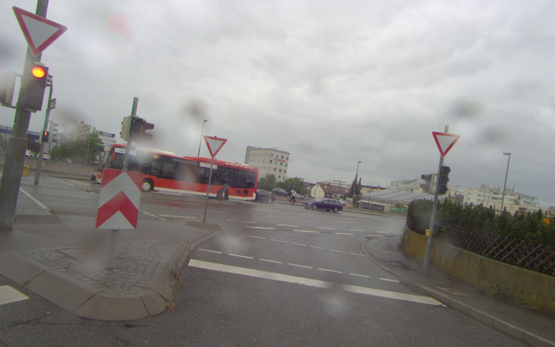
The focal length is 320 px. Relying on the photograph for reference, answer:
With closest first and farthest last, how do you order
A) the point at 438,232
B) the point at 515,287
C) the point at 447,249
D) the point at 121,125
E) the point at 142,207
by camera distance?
the point at 142,207 < the point at 515,287 < the point at 121,125 < the point at 447,249 < the point at 438,232

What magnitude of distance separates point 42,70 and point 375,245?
12907mm

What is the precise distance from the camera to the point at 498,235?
7431 millimetres

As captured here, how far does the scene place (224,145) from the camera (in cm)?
1153

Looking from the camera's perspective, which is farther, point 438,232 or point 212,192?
point 212,192

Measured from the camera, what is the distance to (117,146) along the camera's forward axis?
22068mm

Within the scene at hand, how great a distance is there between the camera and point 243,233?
11415 mm

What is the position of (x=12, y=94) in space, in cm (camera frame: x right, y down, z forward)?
(-483, -137, 625)

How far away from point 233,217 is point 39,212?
8977mm

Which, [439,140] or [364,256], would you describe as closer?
[439,140]

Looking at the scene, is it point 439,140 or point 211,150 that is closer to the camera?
point 439,140

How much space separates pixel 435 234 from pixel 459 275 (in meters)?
1.98

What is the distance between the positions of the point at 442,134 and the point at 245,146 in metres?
6.41

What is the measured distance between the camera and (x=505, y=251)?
7115 millimetres

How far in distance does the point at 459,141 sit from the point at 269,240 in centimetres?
657

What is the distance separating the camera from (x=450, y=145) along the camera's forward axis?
9.57m

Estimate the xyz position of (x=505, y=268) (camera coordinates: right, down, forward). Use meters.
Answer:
(5.14, 2.06, 6.98)

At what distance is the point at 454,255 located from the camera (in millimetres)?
8893

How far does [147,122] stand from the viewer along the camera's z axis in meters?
8.87

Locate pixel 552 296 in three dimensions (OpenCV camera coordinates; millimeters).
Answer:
(5353, 2297, 5964)

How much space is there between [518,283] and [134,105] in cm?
982

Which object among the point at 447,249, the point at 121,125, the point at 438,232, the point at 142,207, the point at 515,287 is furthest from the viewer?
the point at 438,232

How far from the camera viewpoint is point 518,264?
687 cm
